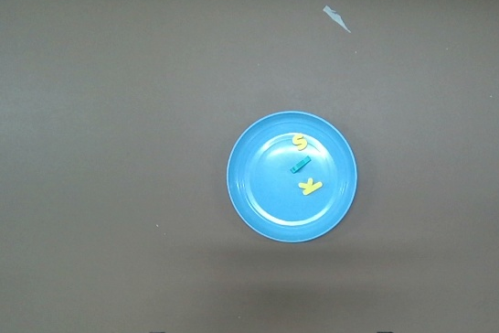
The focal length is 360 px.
[request] How far from the camera would you say the blue plate near (269, 199) is? I need it in centimetres.
[reply] 55.7 cm
[request] Set the gripper width for the blue plate near (269, 199): how wide is it? I need it in centimetres.
[reply] 19.8 cm
[request] Guess how far the small white scrap near (334, 15) is from the lens. I need it in centimetres.
[reply] 53.4 cm
